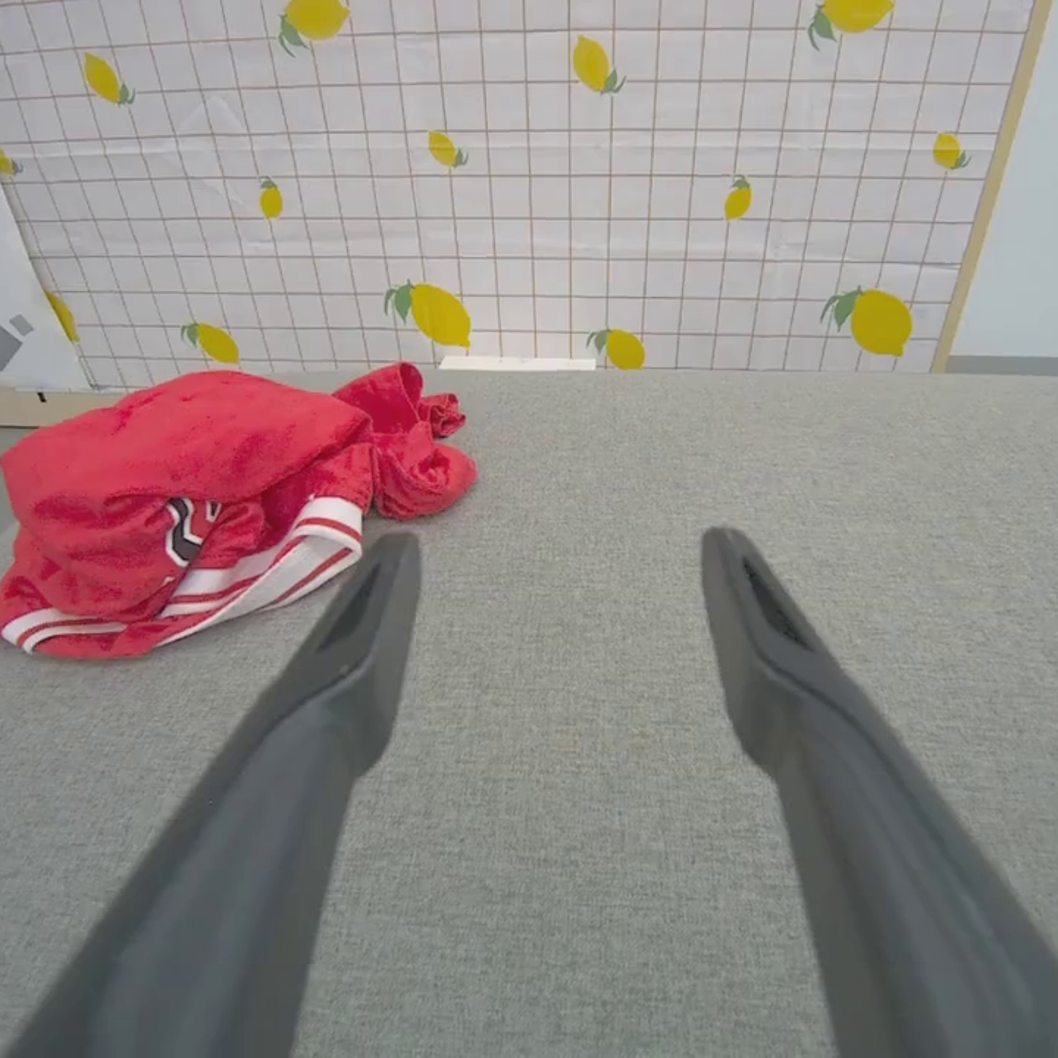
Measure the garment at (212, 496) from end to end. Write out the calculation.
Actual span ≈ 22.1 cm
Opposite edges: (11, 568), (458, 410)
Apparent span = √((458 − 11)² + (568 − 410)²) = 474 px
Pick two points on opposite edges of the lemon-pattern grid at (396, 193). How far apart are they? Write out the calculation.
Actual span ≈ 122.5 cm
Opposite edges: (9, 193), (980, 193)
Apparent span = 980 − 9 = 971 px
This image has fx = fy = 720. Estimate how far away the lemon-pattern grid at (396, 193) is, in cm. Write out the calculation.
Depth = focal length × actual span ÷ apparent span = 720 × 122.5 ÷ 971 = 90.8 cm
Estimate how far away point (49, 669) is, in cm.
28.0
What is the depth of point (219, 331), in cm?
101.8
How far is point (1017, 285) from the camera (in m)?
1.063
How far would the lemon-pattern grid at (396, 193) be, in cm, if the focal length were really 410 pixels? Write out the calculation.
Depth = focal length × actual span ÷ apparent span = 410 × 122.5 ÷ 971 = 51.7 cm
